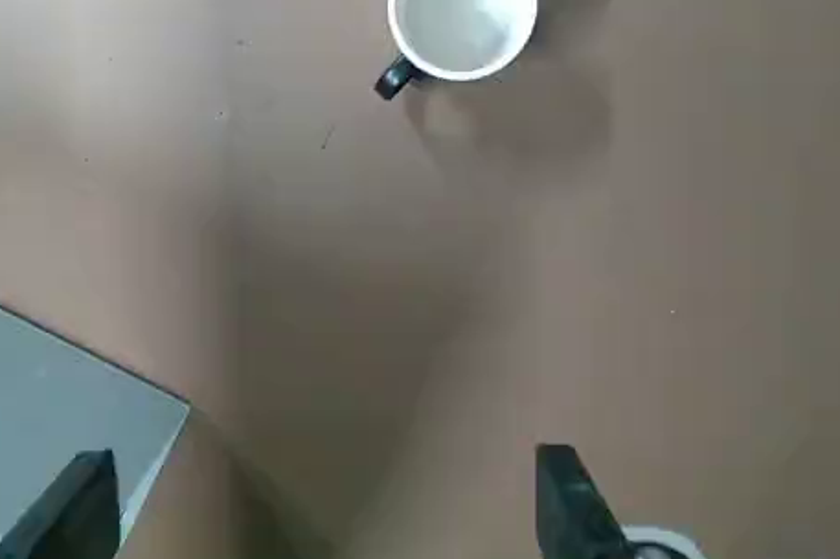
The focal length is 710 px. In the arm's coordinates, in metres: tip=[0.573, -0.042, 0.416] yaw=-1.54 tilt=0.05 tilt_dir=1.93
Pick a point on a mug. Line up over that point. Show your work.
Mug: at (462, 2)
Going straight down, the gripper lands at: (387, 204)
Offset right in the image ≈ 0.057 m
Offset up in the image ≈ 0.153 m
Image right, in the arm's axes = (cos(yaw), sin(yaw)) = (cos(-1.54), sin(-1.54)) = (0.031, -1.000)
Image up, in the arm's axes = (-sin(yaw), cos(yaw)) = (1.000, 0.031)
Move = offset right · image right + offset up · image up = 0.057 · (0.031, -1.000) + 0.153 · (1.000, 0.031) = (0.155, -0.052) m
New position = tip + move = (0.573, -0.042) + (0.155, -0.052) = (0.728, -0.094) m
Distance to move = √(0.155² + (-0.052)²) = 0.163 m
Lined up before the move (within 0.02 m)? 0.163 ≥ 0.02, so no
